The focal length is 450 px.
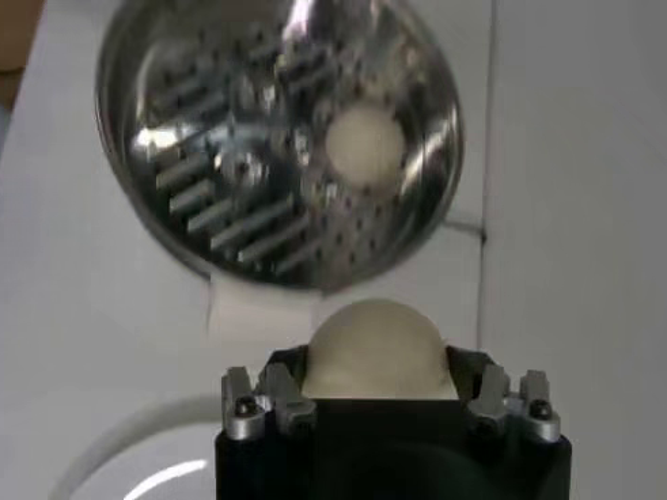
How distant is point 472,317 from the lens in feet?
2.106

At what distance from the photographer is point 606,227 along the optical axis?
70.1 cm

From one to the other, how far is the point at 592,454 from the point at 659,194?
0.461m

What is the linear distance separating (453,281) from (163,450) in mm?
429

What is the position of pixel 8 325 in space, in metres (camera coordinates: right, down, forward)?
(-0.347, 0.081, 0.492)

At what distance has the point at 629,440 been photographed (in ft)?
2.069

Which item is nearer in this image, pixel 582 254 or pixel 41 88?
pixel 41 88

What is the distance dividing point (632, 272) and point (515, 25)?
17.81 inches

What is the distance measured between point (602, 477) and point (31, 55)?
3.052 ft

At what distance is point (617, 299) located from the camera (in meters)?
0.679

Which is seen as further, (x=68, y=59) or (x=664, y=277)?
(x=664, y=277)

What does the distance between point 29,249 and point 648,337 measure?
2.869ft

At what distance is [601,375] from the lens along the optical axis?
2.108 ft

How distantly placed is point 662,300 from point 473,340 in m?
0.353

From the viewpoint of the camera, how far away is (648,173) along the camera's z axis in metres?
0.751

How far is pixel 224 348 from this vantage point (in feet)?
1.778

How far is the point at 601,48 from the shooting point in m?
0.777

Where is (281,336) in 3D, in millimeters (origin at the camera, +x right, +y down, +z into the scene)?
(-59, 100, 520)

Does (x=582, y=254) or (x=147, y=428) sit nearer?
(x=147, y=428)

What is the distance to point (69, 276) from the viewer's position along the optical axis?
1.692 ft

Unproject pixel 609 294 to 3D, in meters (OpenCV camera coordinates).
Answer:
(0.435, 0.070, 0.676)
